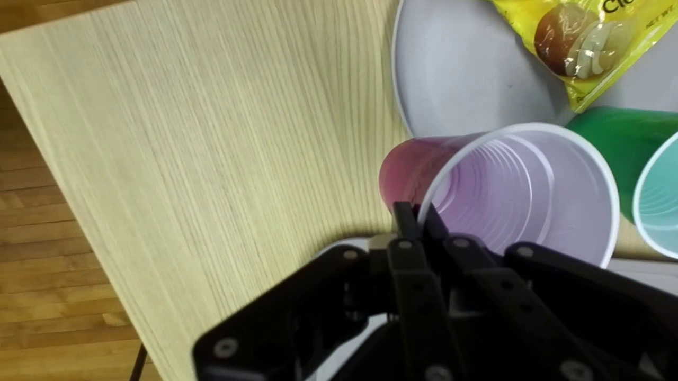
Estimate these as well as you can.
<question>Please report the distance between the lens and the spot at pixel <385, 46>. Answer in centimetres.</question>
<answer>31.1</answer>
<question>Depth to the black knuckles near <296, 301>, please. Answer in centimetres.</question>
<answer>10.0</answer>
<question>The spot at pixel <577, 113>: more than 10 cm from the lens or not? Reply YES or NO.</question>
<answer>YES</answer>
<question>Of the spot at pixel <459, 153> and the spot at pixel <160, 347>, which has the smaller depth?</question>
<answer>spot at pixel <459, 153></answer>
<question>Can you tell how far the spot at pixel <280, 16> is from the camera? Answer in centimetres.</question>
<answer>30.5</answer>
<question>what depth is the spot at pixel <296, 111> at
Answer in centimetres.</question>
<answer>33.1</answer>
